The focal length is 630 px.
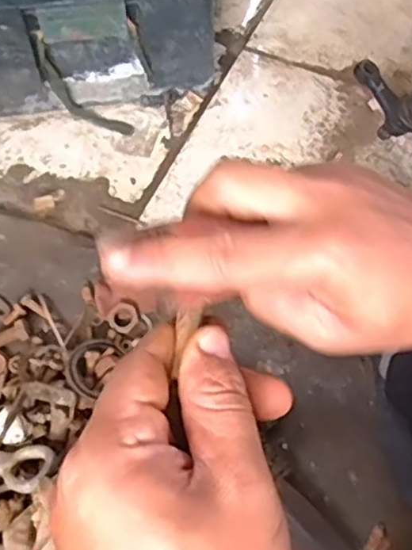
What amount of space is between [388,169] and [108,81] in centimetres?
42.2

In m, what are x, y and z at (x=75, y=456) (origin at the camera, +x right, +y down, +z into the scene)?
(-0.040, 0.055, 0.206)

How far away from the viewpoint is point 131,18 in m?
0.802

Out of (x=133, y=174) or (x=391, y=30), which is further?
(x=391, y=30)

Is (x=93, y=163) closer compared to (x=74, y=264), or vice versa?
(x=74, y=264)

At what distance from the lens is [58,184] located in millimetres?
864

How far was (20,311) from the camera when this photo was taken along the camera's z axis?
759 millimetres

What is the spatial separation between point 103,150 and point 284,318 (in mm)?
684

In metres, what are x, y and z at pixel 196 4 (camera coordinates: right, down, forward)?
(-0.013, -0.350, 0.793)

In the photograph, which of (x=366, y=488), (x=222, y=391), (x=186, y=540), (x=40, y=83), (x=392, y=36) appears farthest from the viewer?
(x=392, y=36)

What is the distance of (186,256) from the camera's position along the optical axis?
0.758 ft

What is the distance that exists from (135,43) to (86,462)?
73.8 centimetres

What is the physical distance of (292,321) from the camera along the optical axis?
0.264m

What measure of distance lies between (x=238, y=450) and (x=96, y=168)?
72.3 cm

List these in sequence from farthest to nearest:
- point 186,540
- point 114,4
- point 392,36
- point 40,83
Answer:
point 392,36
point 40,83
point 114,4
point 186,540

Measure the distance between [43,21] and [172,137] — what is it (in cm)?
23.4

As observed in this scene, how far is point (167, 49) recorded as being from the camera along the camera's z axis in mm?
854

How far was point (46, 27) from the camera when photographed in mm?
792

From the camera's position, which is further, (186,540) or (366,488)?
(366,488)

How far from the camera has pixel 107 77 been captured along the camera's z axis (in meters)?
0.902

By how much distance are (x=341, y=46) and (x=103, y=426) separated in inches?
35.49

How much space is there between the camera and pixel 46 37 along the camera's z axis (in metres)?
0.806

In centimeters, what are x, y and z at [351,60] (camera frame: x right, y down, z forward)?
(22.6, -33.3, 94.8)
